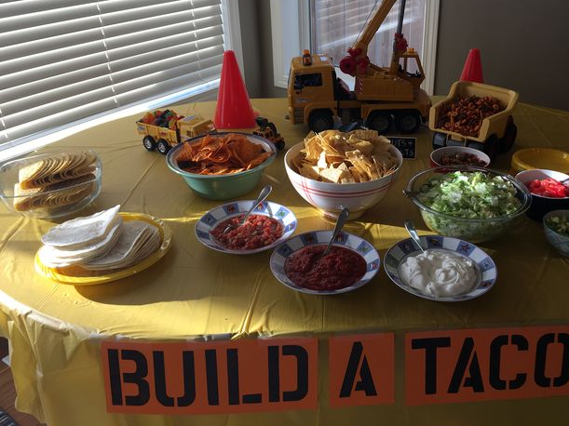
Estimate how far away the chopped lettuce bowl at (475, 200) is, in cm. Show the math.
Opposite edges: (407, 186), (525, 214)
Actual size ≈ 27.7 cm
Size in pixels = √((525 - 407)² + (214 - 186)²) = 121 px
Focal length ≈ 560 px
Depth = focal length · actual size / size in pixels = 560 · 27.7 / 121 = 128.2 cm
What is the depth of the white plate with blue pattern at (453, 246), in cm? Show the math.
Opposite edges: (383, 259), (497, 277)
Actual size ≈ 24.6 cm
Size in pixels = √((497 - 383)² + (277 - 259)²) = 115 px
Depth = focal length · actual size / size in pixels = 560 · 24.6 / 115 = 119.8 cm
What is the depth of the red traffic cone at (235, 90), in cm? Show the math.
Opposite edges: (231, 50), (231, 130)
Actual size ≈ 26.1 cm
Size in pixels = 130 - 50 = 80 px
Depth = focal length · actual size / size in pixels = 560 · 26.1 / 80 = 182.7 cm
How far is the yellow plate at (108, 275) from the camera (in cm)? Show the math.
Opposite edges: (48, 278), (167, 225)
Actual size ≈ 27.1 cm
Size in pixels = √((167 - 48)² + (278 - 225)²) = 130 px
Depth = focal length · actual size / size in pixels = 560 · 27.1 / 130 = 116.7 cm
